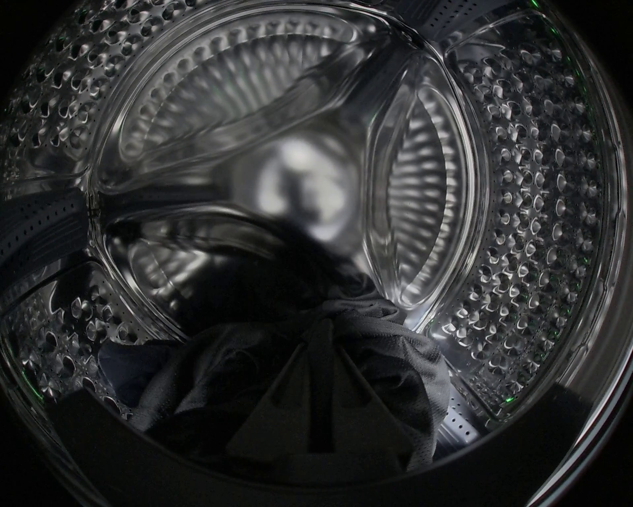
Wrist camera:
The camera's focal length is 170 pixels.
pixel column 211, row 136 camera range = 10.6 cm.
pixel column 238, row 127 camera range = 10.7 cm.
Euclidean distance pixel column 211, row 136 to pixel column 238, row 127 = 2.4 cm.
